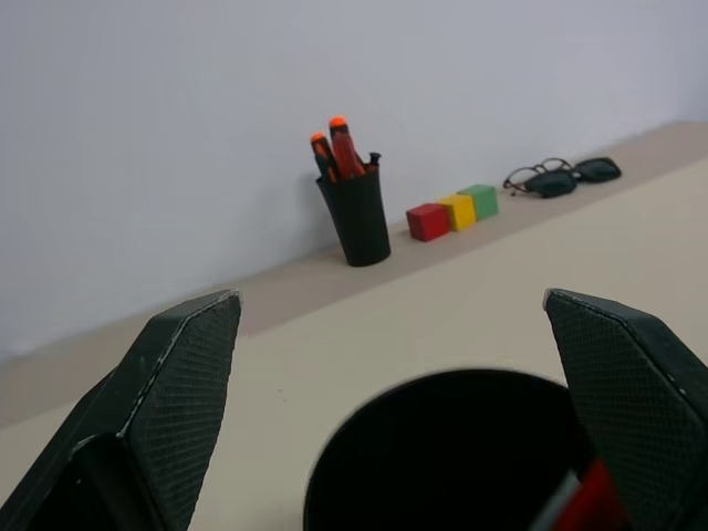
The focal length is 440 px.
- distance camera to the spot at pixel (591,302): 8.5 centimetres
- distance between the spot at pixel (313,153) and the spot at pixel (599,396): 53.7 centimetres
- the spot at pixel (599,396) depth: 8.1 centimetres
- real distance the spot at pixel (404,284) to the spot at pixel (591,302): 40.0 centimetres
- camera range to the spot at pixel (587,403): 8.5 centimetres
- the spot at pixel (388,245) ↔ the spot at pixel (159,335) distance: 51.3 centimetres
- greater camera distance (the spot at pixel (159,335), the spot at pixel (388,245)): The spot at pixel (388,245)
